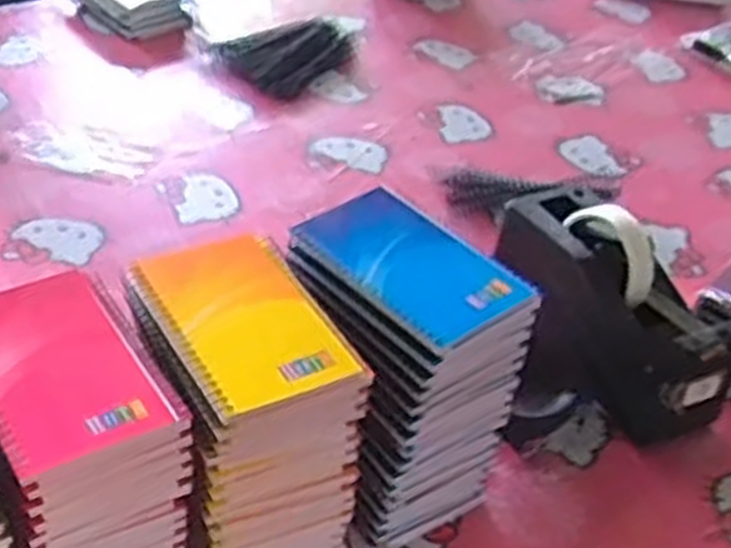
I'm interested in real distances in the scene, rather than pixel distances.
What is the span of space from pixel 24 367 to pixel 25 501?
0.07m

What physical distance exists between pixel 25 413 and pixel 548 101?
2.667 feet

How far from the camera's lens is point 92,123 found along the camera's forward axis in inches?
38.47

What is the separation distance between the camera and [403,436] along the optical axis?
57.1 centimetres

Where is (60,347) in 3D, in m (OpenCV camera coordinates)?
(-0.162, 0.039, 0.490)

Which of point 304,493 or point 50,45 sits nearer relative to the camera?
point 304,493

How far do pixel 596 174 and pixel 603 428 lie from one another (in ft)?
1.19

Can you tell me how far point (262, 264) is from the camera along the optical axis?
1.861ft

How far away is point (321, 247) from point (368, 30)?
0.69 meters

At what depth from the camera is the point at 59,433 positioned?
0.45m

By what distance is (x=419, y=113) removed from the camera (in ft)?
3.54

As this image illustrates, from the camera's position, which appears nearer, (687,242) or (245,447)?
(245,447)

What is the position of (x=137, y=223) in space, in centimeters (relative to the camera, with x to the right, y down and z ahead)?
(-21.1, -4.5, 86.0)

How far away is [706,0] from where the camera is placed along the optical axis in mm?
1426

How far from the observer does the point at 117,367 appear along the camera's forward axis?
0.48 meters

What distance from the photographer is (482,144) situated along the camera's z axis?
1053 millimetres

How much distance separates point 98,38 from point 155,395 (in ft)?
2.52

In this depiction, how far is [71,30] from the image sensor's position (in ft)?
3.73

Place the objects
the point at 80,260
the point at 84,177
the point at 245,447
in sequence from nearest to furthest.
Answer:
the point at 245,447 → the point at 80,260 → the point at 84,177

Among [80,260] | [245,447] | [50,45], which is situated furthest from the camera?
[50,45]

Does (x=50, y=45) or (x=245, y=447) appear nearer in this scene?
(x=245, y=447)

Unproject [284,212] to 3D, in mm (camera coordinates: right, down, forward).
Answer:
(-80, -57, 903)

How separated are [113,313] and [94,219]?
363 mm
